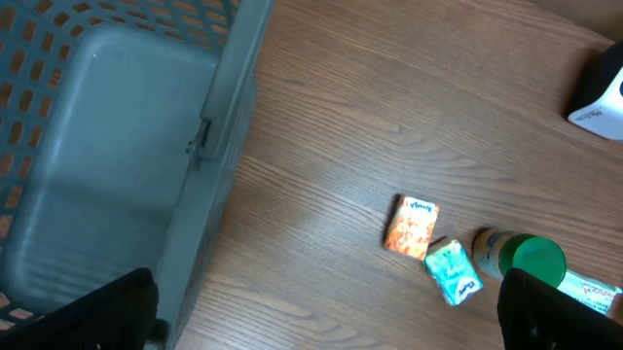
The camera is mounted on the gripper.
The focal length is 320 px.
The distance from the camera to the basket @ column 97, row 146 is 391 millimetres.
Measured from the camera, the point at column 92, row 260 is 387 millimetres away.
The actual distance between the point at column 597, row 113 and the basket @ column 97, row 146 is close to 646 millimetres.
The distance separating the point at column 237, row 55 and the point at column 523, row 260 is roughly 379 millimetres.
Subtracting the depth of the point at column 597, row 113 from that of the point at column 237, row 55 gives -257 millimetres.
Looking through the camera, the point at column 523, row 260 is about 360 millimetres away.
